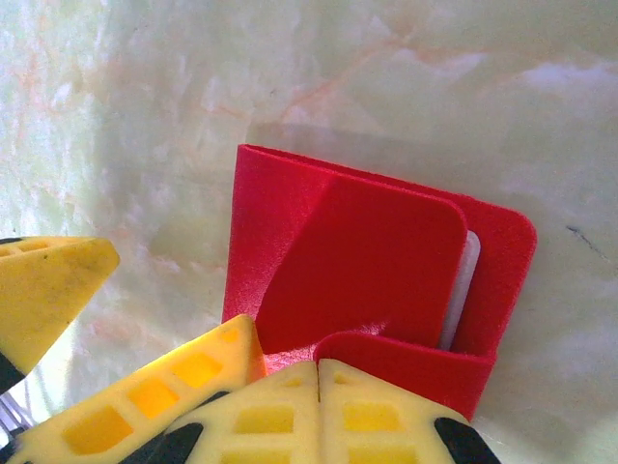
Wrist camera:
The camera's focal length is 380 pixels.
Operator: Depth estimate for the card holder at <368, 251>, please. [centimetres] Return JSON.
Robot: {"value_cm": 9.0}
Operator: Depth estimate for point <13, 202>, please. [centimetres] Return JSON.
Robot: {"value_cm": 28.1}
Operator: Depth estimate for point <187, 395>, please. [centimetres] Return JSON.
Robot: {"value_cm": 8.1}
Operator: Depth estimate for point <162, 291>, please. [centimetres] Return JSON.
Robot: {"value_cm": 17.1}
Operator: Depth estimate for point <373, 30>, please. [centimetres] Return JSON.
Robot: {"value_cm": 9.5}
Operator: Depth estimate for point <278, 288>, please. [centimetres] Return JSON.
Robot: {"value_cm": 10.9}
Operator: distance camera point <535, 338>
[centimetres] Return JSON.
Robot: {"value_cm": 8.2}
